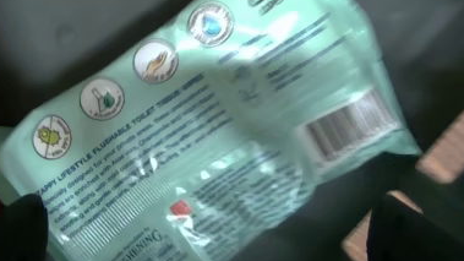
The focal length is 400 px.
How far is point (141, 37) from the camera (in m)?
0.138
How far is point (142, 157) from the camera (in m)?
0.120
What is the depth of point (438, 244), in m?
0.069
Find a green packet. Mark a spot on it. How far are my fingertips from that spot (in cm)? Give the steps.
Where the fingertips would meet: pixel (197, 216), depth ≈ 9.5 cm
Green packet: pixel (184, 148), depth ≈ 12.1 cm
Ahead = object depth - fingertip depth = 12.1 - 9.5 = 2.6 cm
Right of the fingertips ≈ -0.4 cm
Down from the fingertips ≈ -1.2 cm
Distance = √(ahead² + right² + down²) = √(2.6² + (-0.4)² + (-1.2)²) = 2.9 cm
